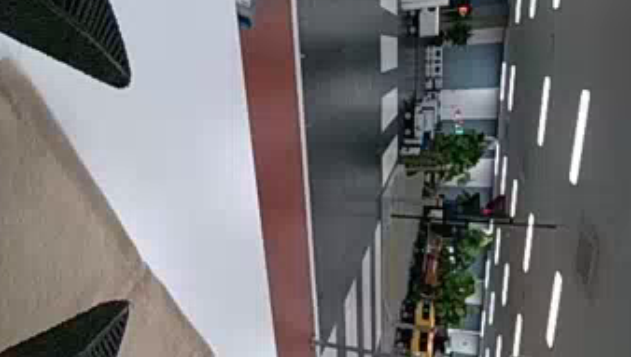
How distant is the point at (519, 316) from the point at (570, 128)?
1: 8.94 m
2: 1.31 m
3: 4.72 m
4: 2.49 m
3
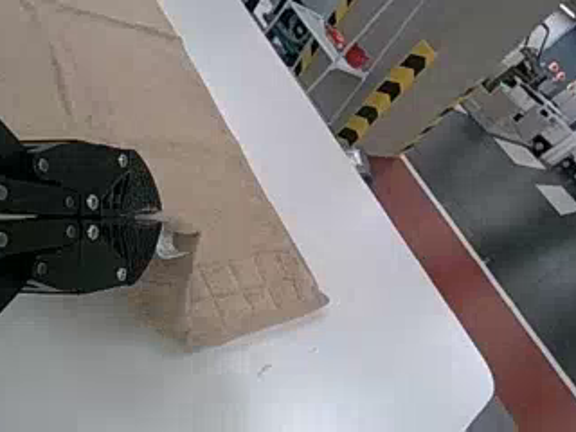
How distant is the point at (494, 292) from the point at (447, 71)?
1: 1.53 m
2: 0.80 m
1
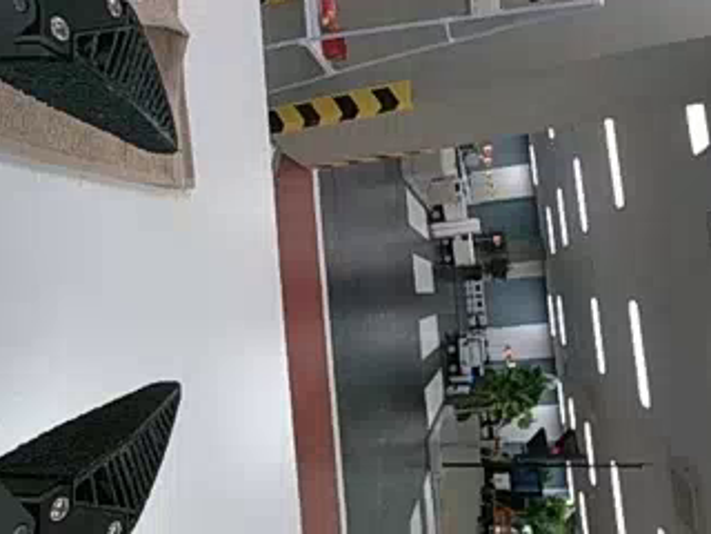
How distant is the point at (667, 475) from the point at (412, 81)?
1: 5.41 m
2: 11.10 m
1
